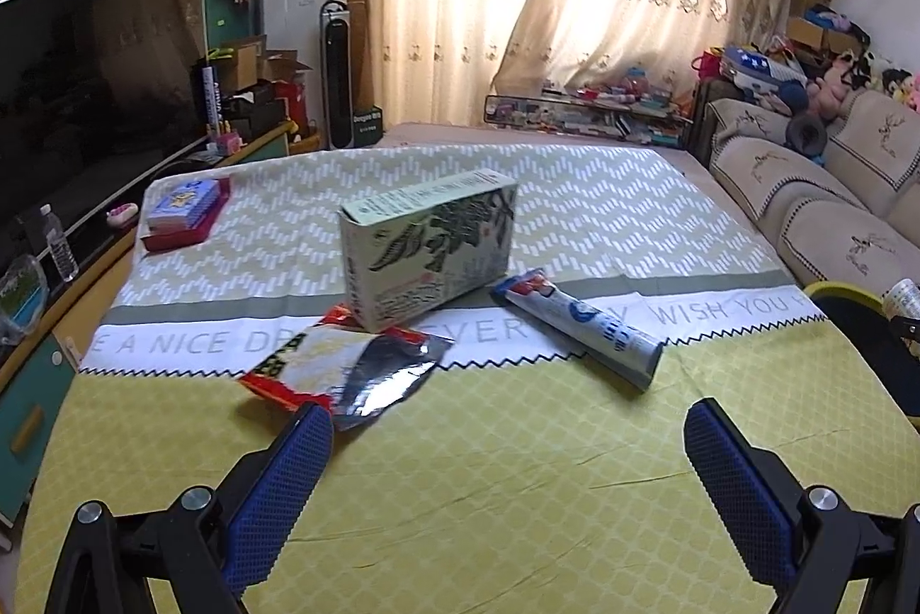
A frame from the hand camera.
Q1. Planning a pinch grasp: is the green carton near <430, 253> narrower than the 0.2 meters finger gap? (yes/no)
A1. yes

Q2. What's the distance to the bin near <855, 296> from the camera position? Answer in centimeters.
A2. 42.2 centimeters

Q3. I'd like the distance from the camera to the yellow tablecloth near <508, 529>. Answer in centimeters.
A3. 16.7 centimeters

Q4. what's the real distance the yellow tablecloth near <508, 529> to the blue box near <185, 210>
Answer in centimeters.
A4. 37.0 centimeters

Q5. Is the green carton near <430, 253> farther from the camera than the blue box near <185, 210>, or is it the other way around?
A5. the blue box

